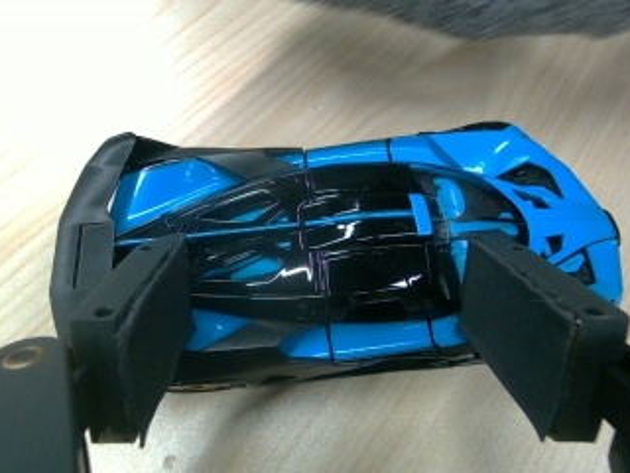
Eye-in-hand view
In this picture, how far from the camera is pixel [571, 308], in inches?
2.7 inches

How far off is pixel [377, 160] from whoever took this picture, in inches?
4.3 inches

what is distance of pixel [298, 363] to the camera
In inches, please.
4.1 inches

